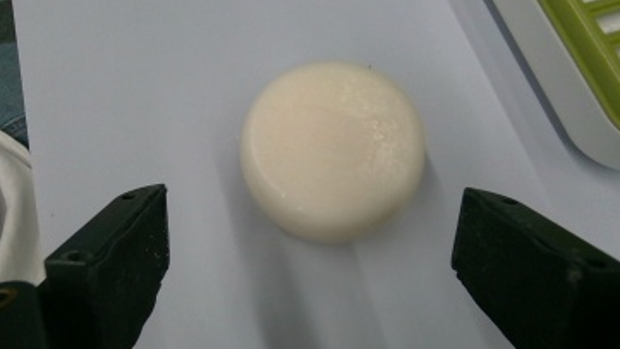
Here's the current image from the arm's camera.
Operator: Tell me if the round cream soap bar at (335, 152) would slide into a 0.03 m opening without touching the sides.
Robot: Nope
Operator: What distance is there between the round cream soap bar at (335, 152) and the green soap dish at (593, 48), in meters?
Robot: 0.101 m
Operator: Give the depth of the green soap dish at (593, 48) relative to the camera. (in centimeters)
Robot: 13.1 cm
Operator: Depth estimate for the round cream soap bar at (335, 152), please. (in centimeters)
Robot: 12.1 cm
